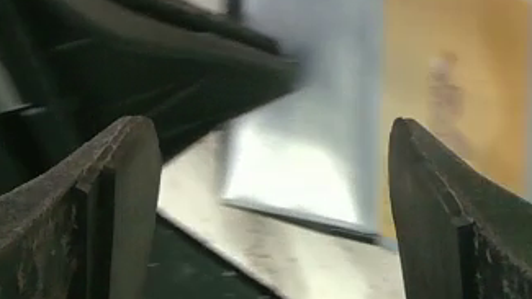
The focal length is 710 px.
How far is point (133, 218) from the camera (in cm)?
12.3
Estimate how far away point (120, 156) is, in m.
0.12
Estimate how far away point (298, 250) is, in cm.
28.4
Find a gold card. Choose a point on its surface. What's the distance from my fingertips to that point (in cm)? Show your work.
Where the fingertips would meet: at (270, 135), depth ≈ 14.9 cm
Gold card: at (457, 31), depth ≈ 22.7 cm
Ahead = object depth - fingertip depth = 22.7 - 14.9 = 7.8 cm
Right of the fingertips ≈ 5.7 cm
Down from the fingertips ≈ -2.3 cm
Distance = √(ahead² + right² + down²) = √(7.8² + 5.7² + (-2.3)²) = 9.9 cm
